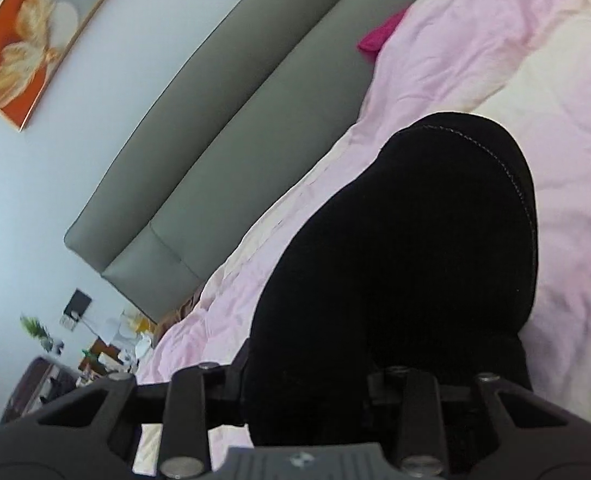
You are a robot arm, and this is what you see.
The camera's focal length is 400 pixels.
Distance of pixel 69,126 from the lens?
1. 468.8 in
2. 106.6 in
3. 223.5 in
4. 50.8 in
4.
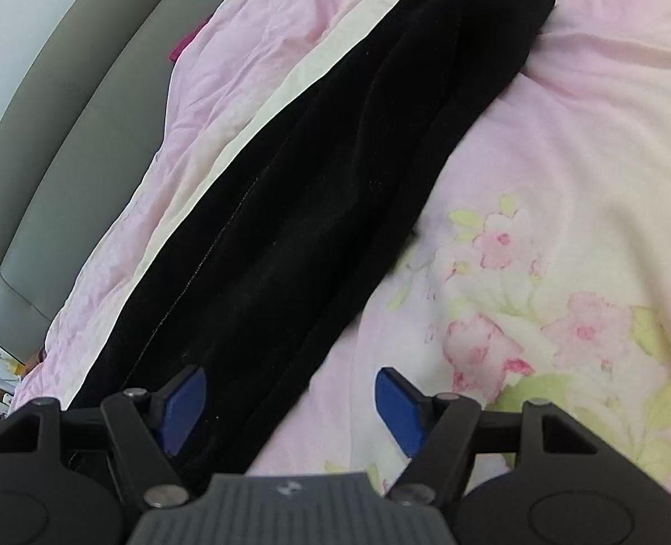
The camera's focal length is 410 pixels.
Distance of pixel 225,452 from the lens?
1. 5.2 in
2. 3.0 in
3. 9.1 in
3.
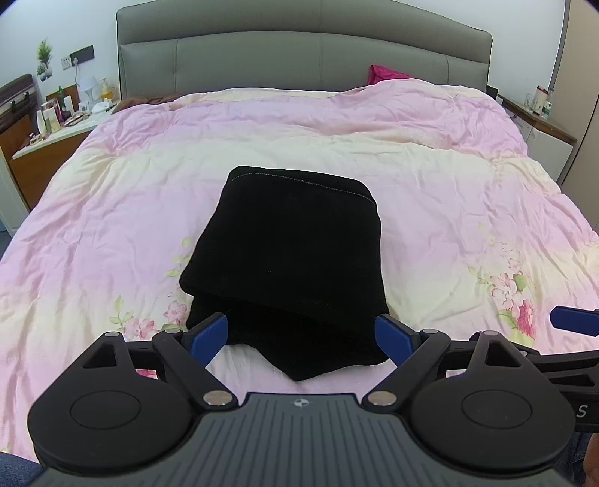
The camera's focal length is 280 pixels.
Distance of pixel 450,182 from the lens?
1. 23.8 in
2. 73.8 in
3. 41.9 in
1.
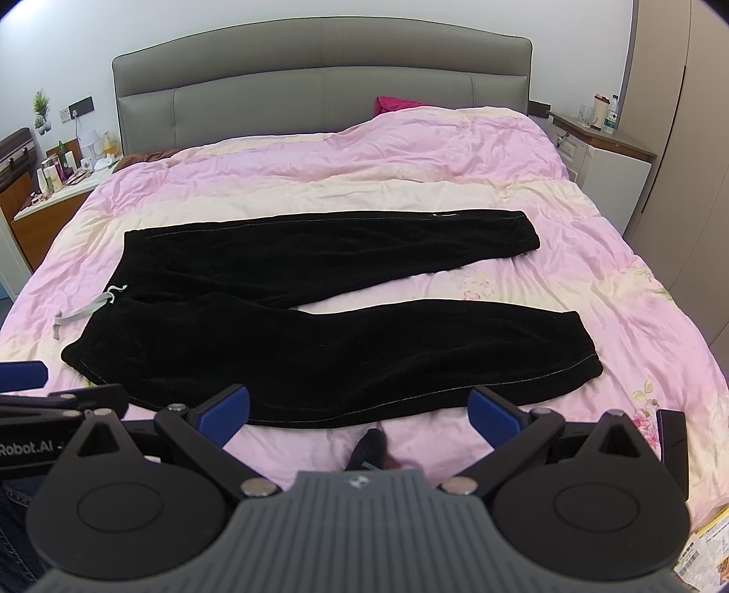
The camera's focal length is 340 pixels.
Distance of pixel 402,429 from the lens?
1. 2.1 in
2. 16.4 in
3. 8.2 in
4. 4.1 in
2.
